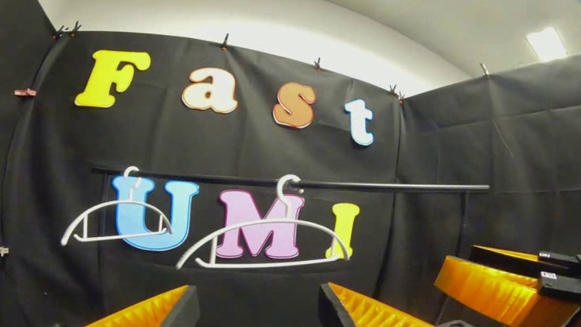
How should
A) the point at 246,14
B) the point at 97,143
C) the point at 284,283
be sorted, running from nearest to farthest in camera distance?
the point at 97,143 < the point at 284,283 < the point at 246,14

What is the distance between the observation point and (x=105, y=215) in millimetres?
748

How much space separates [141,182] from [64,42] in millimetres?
961

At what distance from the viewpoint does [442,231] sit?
0.917 m

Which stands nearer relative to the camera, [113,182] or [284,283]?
[113,182]

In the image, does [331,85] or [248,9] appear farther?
[248,9]

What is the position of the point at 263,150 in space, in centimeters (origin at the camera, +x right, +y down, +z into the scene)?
(-11.2, -6.0, 103.6)

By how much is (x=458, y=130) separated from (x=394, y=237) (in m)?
0.635

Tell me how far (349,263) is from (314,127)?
2.367 feet

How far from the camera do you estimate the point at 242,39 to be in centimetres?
114.0

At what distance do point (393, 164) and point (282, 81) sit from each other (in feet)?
2.398

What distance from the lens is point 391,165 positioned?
1253mm

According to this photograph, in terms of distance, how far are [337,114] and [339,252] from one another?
727 millimetres

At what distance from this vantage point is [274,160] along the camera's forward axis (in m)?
1.041

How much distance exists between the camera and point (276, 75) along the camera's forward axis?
115.5 cm

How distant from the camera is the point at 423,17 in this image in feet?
5.875

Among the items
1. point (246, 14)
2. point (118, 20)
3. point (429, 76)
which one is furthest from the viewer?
point (429, 76)

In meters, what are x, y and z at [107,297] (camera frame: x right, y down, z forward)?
(-0.698, 0.606, 0.672)

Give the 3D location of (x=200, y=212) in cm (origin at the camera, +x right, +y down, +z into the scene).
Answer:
(-33.9, 20.9, 90.2)

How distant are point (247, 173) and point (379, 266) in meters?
0.818

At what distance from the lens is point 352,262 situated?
106.1cm

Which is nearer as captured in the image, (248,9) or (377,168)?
(377,168)

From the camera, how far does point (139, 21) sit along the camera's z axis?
120.4 centimetres
